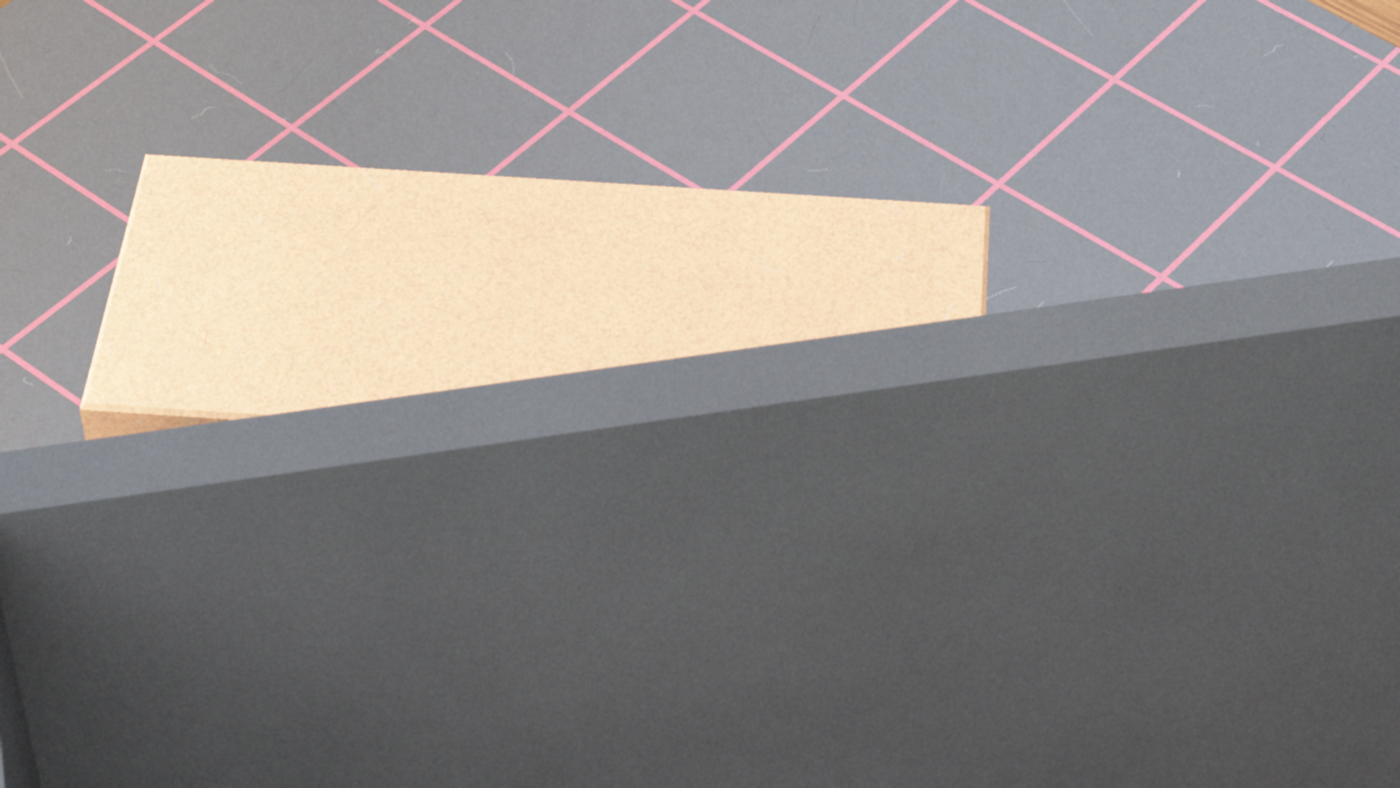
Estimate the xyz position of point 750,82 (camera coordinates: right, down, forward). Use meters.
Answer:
(0.011, -0.065, 0.767)

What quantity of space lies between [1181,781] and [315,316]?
7.14 inches

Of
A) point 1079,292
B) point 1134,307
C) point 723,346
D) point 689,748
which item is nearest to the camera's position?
point 1134,307

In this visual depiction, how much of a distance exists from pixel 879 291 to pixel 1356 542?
162 millimetres

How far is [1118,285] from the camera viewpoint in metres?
0.728

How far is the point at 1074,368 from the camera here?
0.418 metres

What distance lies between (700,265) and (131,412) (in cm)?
9.7

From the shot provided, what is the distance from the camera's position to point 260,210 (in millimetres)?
614

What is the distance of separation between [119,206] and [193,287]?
145 mm

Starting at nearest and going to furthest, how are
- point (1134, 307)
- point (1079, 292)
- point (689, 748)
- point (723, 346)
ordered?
point (1134, 307)
point (689, 748)
point (723, 346)
point (1079, 292)

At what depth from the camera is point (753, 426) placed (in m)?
0.415

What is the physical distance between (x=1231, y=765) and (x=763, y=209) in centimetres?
16.4

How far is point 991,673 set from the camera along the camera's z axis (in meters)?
0.459

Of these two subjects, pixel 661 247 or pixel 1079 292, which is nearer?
pixel 661 247

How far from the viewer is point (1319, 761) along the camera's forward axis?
0.488m

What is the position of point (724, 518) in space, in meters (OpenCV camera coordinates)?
(0.003, 0.015, 0.426)

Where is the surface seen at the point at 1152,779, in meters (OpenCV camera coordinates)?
(0.060, 0.051, 0.484)

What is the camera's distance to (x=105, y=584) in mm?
413

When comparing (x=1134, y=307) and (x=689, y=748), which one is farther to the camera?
(x=689, y=748)

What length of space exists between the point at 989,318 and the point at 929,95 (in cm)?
34.8

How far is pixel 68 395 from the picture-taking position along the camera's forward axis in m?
0.707

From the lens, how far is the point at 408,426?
41.0 cm

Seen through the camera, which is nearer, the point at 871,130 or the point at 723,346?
the point at 723,346
